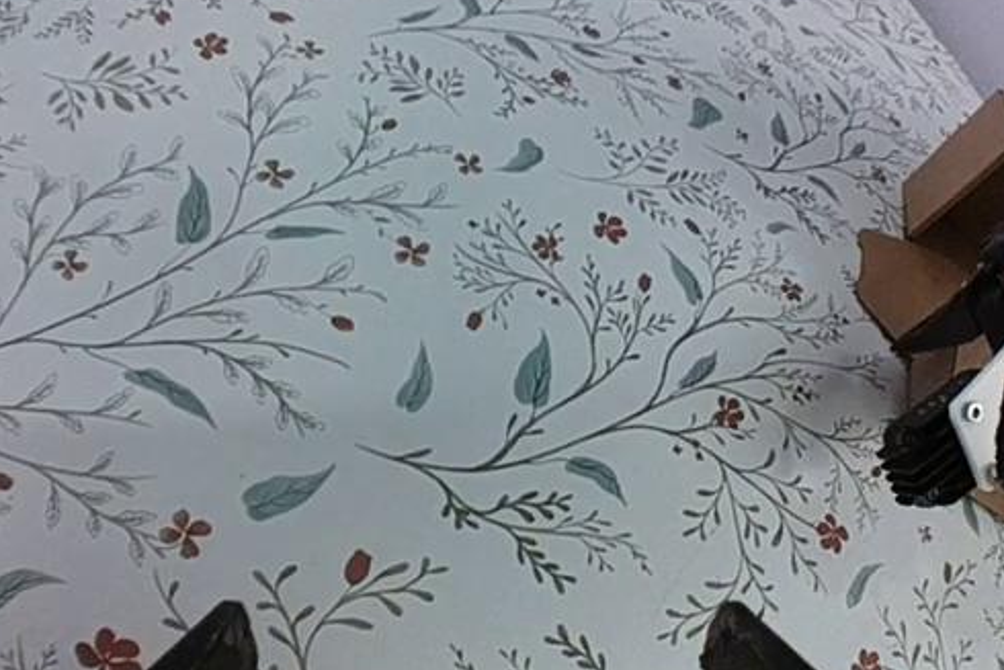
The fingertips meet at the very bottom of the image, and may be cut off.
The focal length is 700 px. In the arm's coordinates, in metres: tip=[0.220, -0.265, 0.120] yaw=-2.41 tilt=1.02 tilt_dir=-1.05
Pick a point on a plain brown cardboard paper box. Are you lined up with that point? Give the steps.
Plain brown cardboard paper box: at (988, 169)
Going straight down, the gripper lands at: (352, 653)
Error right in the picture ~ 0.327 m
Error up in the picture ~ 0.231 m
Picture right, in the arm's axes = (cos(yaw), sin(yaw)) = (cos(-2.41), sin(-2.41)) = (-0.744, -0.668)
Picture up, in the arm's axes = (-sin(yaw), cos(yaw)) = (0.668, -0.744)
Move = error right * picture right + error up * picture up = 0.327 * (-0.744, -0.668) + 0.231 * (0.668, -0.744) = (-0.089, -0.390) m
New position = tip + move = (0.220, -0.265) + (-0.089, -0.390) = (0.131, -0.655) m
Length of the move = sqrt((-0.089)**2 + (-0.390)**2) = 0.400 m
Lined up (within 0.02 m)? 0.400 >= 0.02, so no
